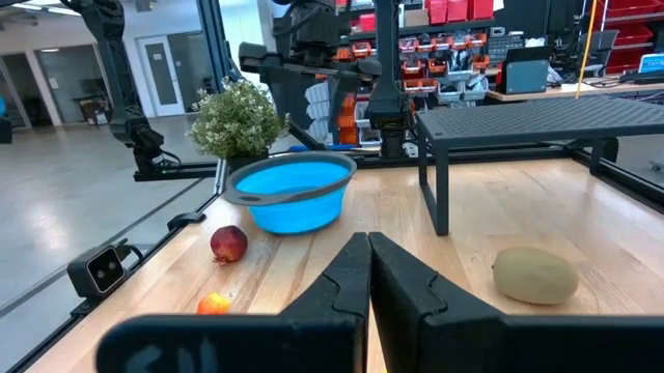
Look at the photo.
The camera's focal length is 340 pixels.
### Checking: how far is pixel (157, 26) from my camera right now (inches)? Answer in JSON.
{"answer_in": 172.1}

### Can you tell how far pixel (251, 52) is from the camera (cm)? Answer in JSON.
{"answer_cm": 40.2}

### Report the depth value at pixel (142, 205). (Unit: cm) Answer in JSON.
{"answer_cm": 300.5}

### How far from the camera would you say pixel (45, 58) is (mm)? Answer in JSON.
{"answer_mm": 4448}

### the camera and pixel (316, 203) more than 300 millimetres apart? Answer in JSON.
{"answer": true}

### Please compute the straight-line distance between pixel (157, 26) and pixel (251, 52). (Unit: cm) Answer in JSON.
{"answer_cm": 495.6}

